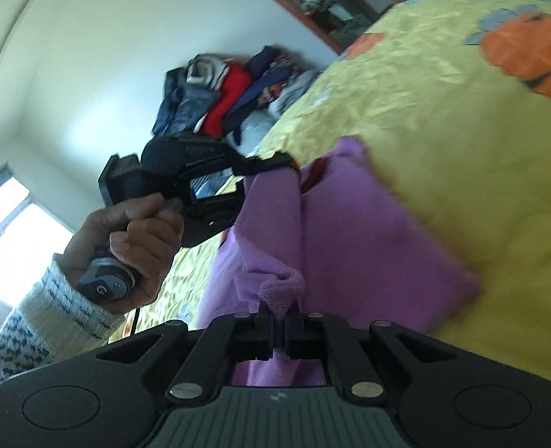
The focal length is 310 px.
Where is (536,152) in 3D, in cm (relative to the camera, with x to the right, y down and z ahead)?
(14.4, -4.1, 12.0)

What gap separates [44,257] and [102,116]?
1.47 meters

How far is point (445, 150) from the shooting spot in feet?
0.62

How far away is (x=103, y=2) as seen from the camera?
1.86m

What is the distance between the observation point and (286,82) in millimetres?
1967

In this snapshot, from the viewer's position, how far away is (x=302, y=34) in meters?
2.10

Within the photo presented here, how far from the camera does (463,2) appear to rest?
0.956 feet

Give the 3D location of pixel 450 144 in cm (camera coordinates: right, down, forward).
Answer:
(12.4, -5.7, 18.8)

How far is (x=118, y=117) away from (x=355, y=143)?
9.534 ft

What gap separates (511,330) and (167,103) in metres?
2.49

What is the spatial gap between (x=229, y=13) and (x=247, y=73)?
64.7 centimetres

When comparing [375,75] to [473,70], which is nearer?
[473,70]

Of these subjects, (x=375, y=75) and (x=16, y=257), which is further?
(x=16, y=257)

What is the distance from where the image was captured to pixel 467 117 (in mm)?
187

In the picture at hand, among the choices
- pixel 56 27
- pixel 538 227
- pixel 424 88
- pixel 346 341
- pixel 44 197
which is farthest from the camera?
pixel 44 197

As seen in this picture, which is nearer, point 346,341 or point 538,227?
point 346,341

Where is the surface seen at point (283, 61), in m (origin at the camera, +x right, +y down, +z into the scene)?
(0.058, -1.187, 2.025)

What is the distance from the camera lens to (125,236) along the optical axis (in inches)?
8.06

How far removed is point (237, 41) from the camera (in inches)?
84.05

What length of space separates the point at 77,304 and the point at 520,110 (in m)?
0.34

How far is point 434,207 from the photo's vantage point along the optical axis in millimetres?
171

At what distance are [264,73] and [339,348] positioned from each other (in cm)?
221.2

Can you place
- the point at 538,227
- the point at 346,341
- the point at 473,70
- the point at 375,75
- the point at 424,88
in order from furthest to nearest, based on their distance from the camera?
the point at 375,75
the point at 424,88
the point at 473,70
the point at 538,227
the point at 346,341
